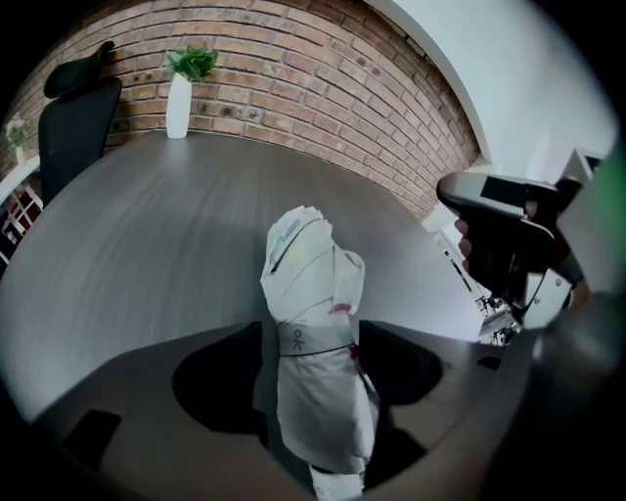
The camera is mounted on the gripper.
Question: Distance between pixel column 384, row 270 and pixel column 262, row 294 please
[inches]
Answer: About 8.2 inches, straight-line.

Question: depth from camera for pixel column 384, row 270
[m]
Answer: Roughly 0.247 meters from the viewpoint.

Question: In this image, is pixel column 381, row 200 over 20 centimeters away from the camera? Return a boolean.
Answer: True

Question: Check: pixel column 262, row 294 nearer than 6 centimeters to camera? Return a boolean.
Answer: False

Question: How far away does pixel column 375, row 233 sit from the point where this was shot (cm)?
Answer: 32.5 centimeters.

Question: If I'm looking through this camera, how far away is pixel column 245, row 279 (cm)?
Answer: The camera is 14.3 centimeters from pixel column 245, row 279.

